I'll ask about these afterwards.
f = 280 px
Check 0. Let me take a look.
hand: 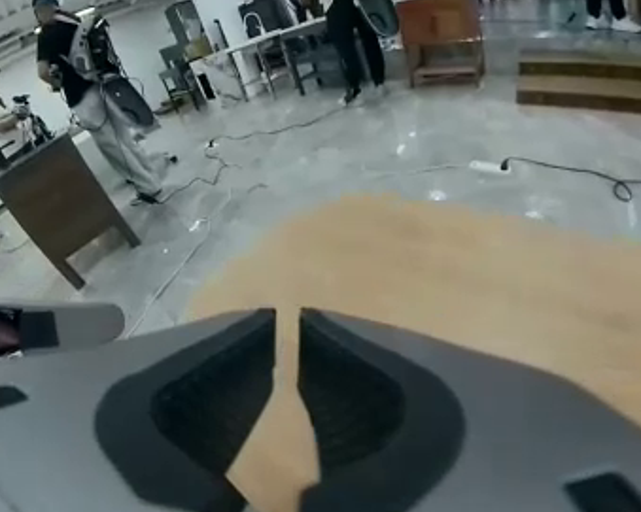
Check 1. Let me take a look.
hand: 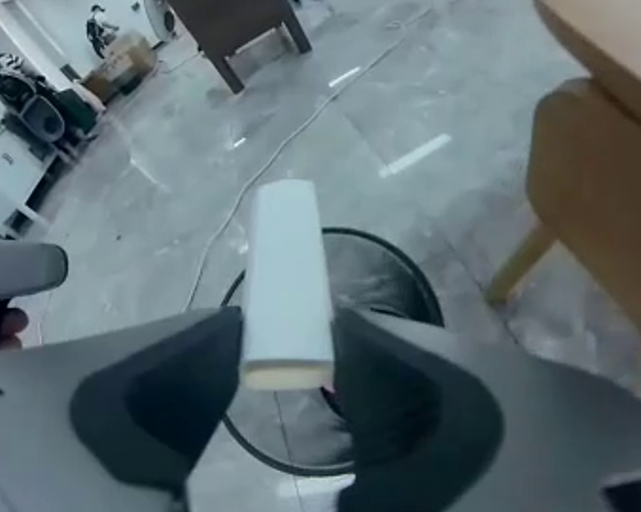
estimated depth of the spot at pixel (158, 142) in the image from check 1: 1.3 metres
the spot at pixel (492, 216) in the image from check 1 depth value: 0.5 metres
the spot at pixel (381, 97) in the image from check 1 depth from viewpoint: 0.8 metres
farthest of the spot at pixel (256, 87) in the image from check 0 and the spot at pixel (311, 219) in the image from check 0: The spot at pixel (256, 87) in the image from check 0
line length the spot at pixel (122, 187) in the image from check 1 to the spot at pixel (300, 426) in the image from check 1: 1.3 metres
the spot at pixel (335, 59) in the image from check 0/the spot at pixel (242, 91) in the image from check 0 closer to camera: The spot at pixel (335, 59) in the image from check 0
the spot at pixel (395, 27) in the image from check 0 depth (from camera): 1.6 metres
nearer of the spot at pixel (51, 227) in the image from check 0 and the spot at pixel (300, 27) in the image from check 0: The spot at pixel (51, 227) in the image from check 0
